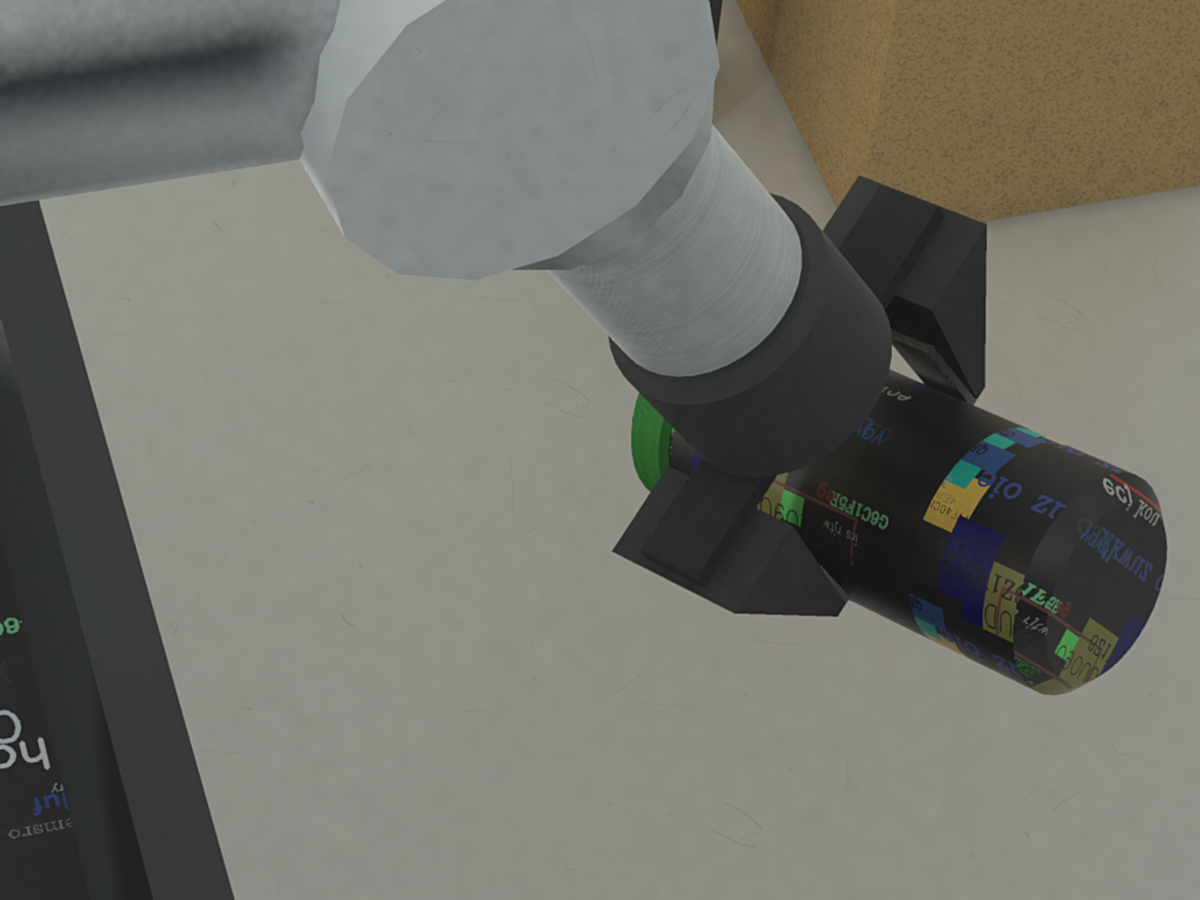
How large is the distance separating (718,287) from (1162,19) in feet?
5.106

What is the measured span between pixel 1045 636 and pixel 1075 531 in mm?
28

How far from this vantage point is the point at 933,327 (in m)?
0.921

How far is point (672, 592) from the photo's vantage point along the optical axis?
2.195m

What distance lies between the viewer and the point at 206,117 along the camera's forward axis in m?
0.713

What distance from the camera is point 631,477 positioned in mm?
2256

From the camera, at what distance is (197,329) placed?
2315 mm

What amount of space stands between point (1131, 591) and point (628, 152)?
23.3 centimetres

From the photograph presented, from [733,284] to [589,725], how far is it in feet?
4.262

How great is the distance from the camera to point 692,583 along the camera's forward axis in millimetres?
902

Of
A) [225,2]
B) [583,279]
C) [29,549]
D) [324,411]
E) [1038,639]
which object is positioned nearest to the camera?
[225,2]

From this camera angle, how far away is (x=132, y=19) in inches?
27.38

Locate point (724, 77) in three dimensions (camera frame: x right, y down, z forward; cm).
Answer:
(9.0, -26.8, 251.8)

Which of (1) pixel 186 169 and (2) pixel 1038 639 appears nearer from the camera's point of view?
(1) pixel 186 169

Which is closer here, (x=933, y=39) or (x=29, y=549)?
(x=29, y=549)

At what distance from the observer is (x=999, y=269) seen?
240.8 cm

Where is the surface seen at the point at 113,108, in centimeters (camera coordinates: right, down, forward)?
(-9.7, -6.8, 70.0)
